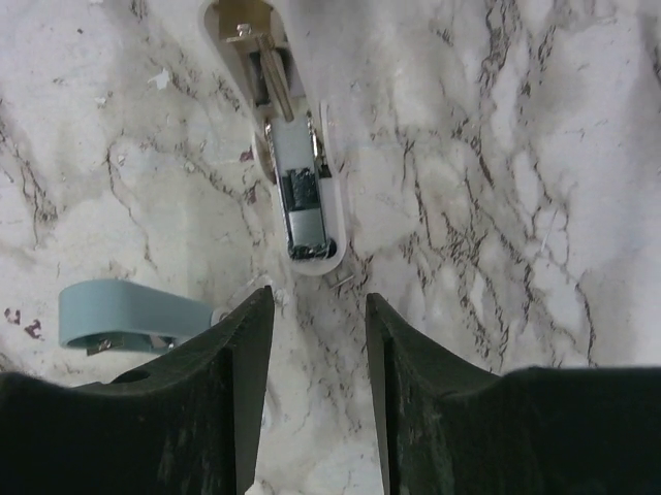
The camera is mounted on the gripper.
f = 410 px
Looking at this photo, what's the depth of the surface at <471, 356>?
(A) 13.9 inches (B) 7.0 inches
B

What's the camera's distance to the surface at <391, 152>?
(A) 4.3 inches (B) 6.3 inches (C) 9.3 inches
B

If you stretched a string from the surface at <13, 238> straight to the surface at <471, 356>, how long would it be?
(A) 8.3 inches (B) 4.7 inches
A

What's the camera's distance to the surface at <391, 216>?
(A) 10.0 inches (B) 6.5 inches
B

